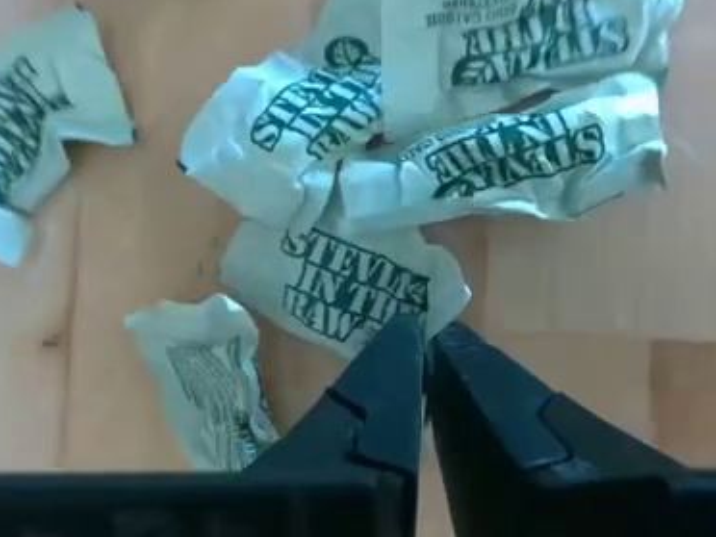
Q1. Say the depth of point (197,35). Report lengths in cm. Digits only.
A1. 12.7

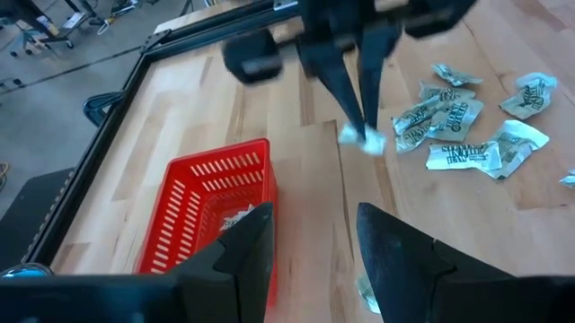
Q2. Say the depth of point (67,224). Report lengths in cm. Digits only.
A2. 37.6

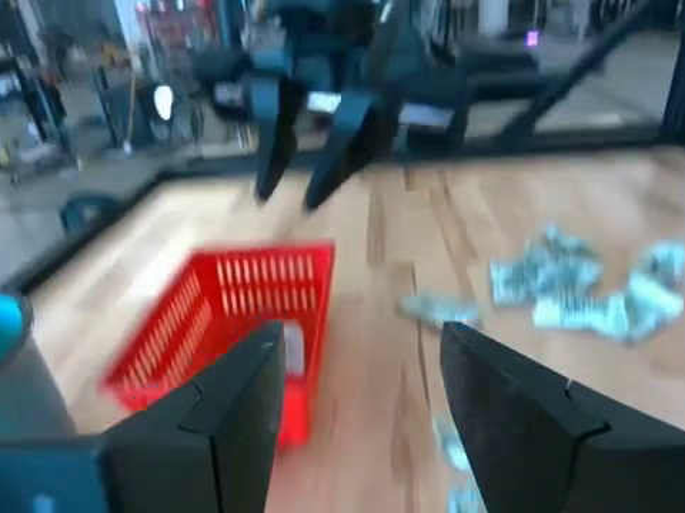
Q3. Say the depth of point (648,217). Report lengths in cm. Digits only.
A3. 45.3

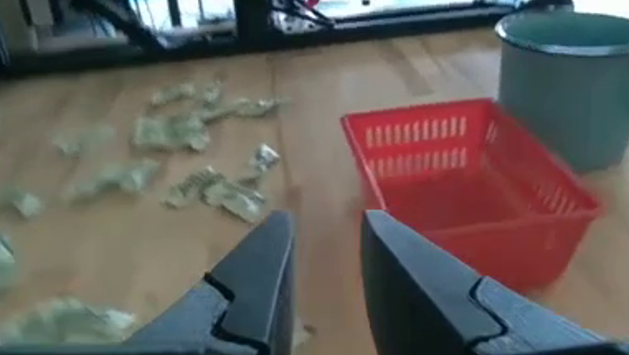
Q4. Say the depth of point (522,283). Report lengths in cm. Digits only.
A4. 30.4

